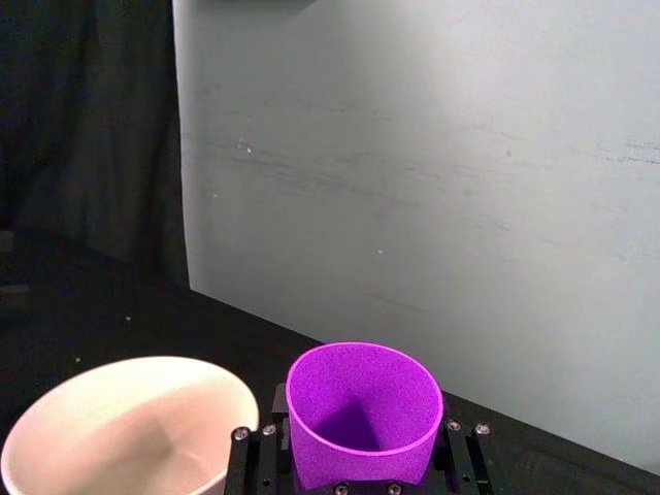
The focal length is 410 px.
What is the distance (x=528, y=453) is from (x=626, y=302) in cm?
37.3

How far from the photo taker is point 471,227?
0.680 metres

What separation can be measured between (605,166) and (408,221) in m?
0.303

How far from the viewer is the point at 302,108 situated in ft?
2.566

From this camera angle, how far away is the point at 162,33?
785 mm

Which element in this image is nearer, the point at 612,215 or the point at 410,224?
the point at 612,215

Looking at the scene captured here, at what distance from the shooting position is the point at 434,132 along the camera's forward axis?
2.219 ft

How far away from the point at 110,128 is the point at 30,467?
764mm

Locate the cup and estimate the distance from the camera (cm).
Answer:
(361,414), 16.3 cm

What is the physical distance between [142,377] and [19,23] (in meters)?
0.765

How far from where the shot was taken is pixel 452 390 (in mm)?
764

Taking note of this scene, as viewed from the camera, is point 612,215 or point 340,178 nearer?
point 612,215

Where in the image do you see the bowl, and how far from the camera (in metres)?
(72, 425), 0.257 metres

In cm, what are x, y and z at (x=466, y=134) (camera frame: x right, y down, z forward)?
(22.2, -18.3, 65.4)

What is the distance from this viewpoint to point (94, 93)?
0.798 meters

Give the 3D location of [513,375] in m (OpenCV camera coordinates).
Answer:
(0.321, 0.223, 0.704)

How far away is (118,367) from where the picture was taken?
0.283m

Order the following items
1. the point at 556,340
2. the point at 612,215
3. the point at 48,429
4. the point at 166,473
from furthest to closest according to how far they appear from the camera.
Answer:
the point at 556,340
the point at 612,215
the point at 166,473
the point at 48,429

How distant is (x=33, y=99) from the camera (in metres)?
0.748
